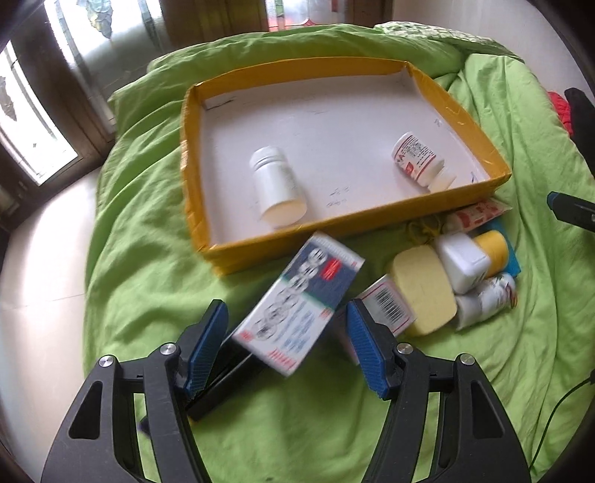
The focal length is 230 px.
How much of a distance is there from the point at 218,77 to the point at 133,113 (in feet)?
0.462

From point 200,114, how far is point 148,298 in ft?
0.667

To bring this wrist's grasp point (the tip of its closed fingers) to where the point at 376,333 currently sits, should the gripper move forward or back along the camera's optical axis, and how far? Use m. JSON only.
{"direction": "back", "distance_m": 0.046}

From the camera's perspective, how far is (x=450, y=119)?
209 mm

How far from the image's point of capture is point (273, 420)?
4.57 inches

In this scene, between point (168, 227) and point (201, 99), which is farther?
point (201, 99)

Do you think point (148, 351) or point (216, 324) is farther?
point (148, 351)

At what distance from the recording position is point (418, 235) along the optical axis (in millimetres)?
169

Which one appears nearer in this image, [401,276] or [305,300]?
[305,300]

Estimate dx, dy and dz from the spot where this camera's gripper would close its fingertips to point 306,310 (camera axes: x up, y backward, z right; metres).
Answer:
(0.002, 0.021, 0.010)

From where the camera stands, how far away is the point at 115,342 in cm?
13.3

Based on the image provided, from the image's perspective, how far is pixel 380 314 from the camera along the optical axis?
0.385ft

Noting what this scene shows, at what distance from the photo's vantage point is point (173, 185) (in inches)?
7.27

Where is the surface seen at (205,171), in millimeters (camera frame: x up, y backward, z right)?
(65, -187, -72)

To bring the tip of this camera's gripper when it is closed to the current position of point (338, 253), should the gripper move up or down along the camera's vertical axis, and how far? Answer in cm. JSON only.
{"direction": "up", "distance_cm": 3.0}

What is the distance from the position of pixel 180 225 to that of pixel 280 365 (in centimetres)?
13.6

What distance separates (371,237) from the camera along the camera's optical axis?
169mm

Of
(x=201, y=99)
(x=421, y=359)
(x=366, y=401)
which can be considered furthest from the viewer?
(x=201, y=99)

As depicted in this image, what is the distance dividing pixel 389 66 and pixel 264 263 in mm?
328

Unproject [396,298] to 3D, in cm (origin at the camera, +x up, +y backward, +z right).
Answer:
(-3.1, -12.0, 6.4)

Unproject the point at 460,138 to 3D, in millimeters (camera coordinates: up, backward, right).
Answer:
(135, -205, 222)

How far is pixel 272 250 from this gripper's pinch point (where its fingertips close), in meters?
0.035

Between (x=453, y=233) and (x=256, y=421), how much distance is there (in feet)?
0.664

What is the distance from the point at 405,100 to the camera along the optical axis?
0.238 meters

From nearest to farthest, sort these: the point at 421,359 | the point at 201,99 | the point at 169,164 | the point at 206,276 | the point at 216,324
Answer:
the point at 421,359
the point at 216,324
the point at 206,276
the point at 169,164
the point at 201,99

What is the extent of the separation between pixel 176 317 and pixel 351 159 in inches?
7.71

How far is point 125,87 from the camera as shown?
8.76 inches
